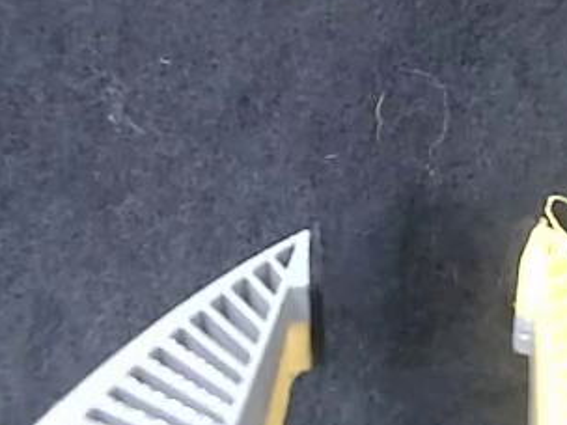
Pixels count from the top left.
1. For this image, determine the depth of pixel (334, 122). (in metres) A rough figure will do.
Maybe 0.15 m.
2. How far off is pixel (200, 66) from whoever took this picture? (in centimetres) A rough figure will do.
Approximately 16 cm.
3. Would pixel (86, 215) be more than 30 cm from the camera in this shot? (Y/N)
N
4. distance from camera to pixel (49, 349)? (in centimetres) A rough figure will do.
Its depth is about 17 cm.
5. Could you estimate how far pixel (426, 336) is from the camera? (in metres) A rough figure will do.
0.14 m, roughly.
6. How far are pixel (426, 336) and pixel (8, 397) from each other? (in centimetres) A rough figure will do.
Close to 8 cm.
